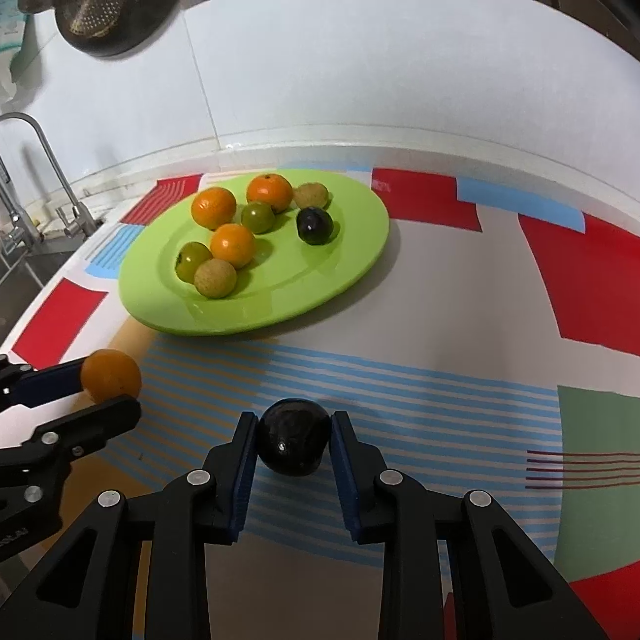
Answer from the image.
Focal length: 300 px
Width across the dark round fruit near 293,432, please. I need it in millimetres. Roughly is fine. Tell me briefly.
Approximately 26 mm.

how far away is the orange fruit near 213,208 from the dark round fruit near 293,432
I need it in millimetres. Roughly is fine. Tell me briefly.
Roughly 200 mm in a straight line.

What's the range from the camera to the green plate near 290,276, in millimetres? Roughly is fine. Tell me briefly.
Looks like 194 mm.

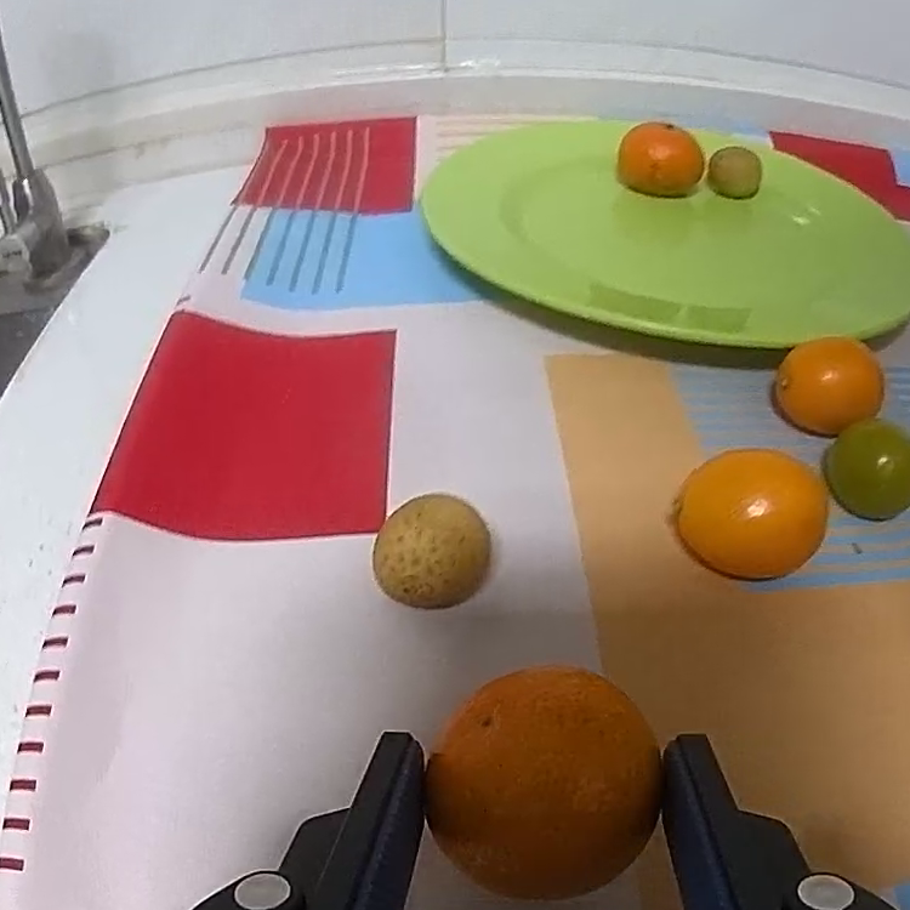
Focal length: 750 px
Width across the orange near 540,789, please. I need it in millimetres. Roughly is fine. Tell me briefly.
Approximately 34 mm.

how far away is the green plate near 527,208 from the orange near 540,789
I need it in millimetres. Roughly is fine. Tell me briefly.
Roughly 272 mm in a straight line.

What's the range from the camera to the green plate near 527,208, in millimetres? Roughly is fine. Tell me briefly.
Looks like 298 mm.

